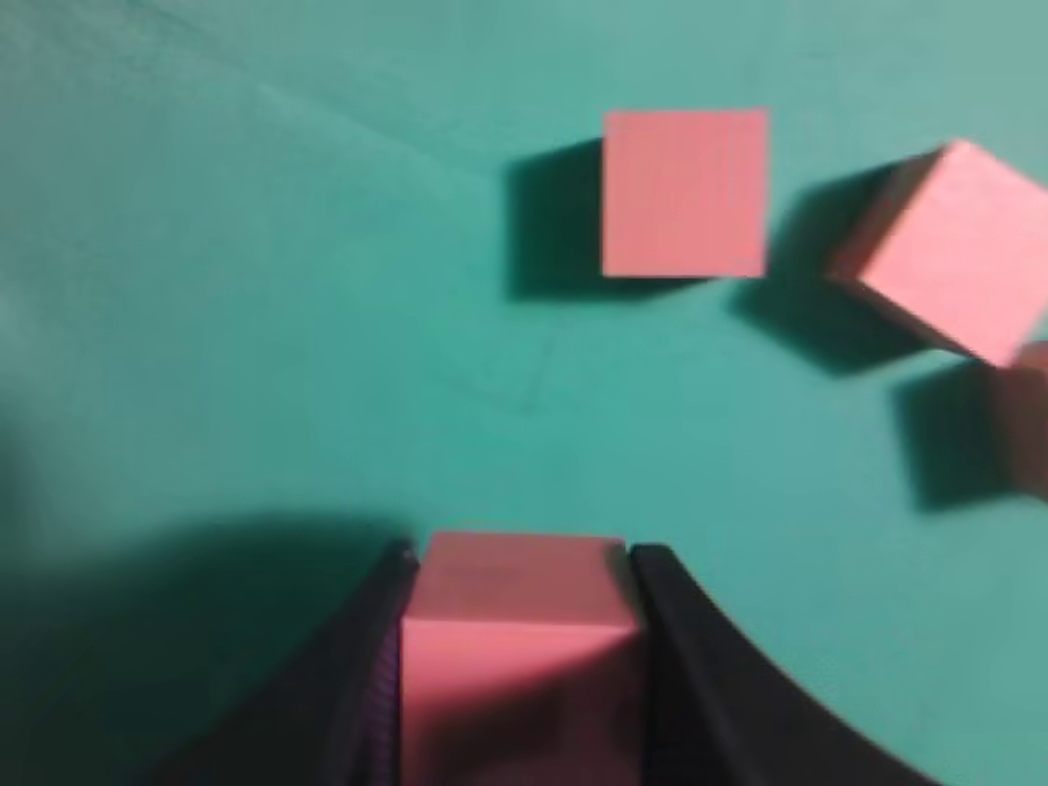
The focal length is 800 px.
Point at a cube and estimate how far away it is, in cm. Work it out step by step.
Location: (685, 172)
Endpoints: (685, 112), (685, 277)
Apparent size = 277 - 112 = 165 px
True size: about 3.1 cm
Depth = focal length * true size / apparent size = 800 * 3.1 / 165 = 15.0 cm
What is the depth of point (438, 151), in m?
0.194
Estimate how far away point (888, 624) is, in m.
0.196
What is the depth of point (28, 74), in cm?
21.0
